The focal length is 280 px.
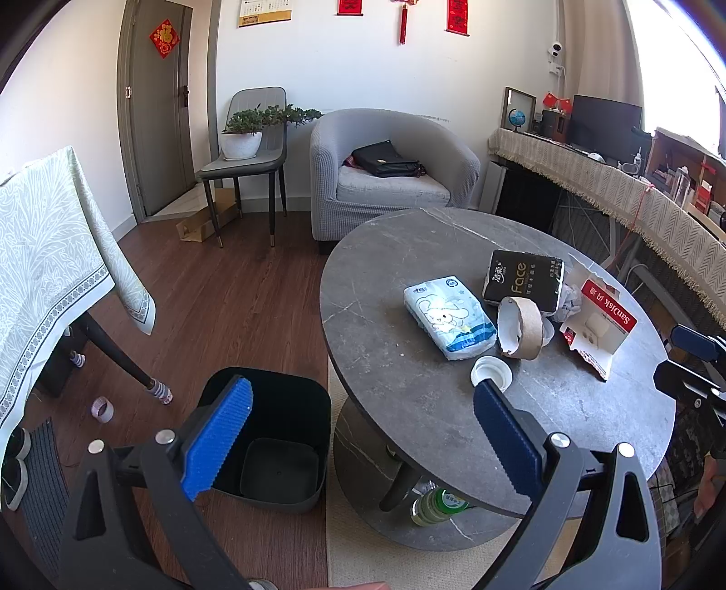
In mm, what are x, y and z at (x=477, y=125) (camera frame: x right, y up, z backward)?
(723, 1088, -1370)

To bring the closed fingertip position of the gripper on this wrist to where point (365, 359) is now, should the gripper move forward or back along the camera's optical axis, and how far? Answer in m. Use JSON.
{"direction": "forward", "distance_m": 0.068}

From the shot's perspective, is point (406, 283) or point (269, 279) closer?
point (406, 283)

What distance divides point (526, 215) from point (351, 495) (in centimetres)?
170.4

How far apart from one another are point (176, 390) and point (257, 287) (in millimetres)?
543

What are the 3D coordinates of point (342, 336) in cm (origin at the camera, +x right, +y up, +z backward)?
(-1.4, -2.8, -21.4)

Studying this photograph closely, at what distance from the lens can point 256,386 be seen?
18.84 inches

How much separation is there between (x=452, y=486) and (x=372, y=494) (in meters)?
0.394

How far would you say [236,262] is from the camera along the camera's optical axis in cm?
122.3

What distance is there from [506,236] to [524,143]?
1229mm

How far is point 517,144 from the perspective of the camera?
1193mm

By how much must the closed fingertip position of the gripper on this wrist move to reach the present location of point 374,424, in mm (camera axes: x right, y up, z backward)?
(9, -42, -31)

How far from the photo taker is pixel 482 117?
4.378ft

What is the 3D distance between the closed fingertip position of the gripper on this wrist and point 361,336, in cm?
8.6

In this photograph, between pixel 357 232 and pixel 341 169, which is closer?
pixel 357 232

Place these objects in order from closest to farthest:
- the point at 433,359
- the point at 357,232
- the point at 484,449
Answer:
the point at 484,449, the point at 433,359, the point at 357,232

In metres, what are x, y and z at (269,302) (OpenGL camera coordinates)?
(-0.346, -0.008, -1.021)

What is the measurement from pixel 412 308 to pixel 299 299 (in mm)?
861

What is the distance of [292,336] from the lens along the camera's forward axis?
899 millimetres

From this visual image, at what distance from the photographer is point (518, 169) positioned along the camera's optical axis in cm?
128.1

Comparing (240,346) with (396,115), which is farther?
(396,115)

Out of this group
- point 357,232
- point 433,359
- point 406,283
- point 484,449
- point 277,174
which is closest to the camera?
point 484,449

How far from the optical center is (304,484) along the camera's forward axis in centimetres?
51.7

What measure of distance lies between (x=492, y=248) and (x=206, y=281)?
3.772 ft

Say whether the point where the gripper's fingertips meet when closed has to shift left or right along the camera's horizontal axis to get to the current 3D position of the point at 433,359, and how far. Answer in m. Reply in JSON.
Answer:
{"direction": "right", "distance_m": 0.055}

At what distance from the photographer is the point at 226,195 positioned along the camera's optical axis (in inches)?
61.66

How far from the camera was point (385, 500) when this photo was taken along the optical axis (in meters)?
0.359
